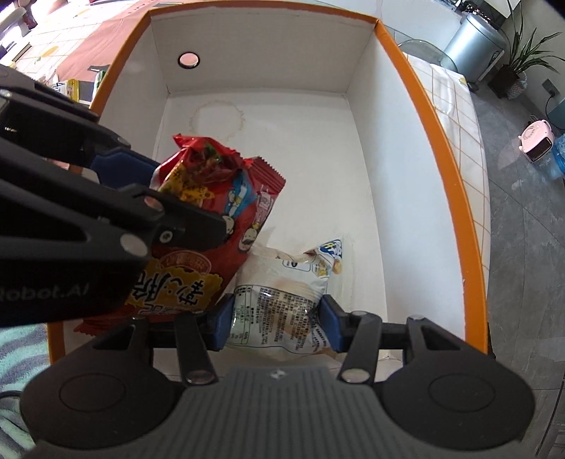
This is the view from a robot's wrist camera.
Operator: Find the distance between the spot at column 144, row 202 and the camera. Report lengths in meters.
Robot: ~0.074 meters.
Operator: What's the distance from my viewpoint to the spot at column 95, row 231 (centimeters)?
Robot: ~5.2 centimeters.
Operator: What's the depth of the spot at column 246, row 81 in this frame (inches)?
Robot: ~10.2 inches.
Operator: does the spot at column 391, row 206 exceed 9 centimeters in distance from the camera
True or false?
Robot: True.
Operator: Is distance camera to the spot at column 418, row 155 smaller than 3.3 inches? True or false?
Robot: False.
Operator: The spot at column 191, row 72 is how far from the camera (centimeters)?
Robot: ~23.5 centimeters.
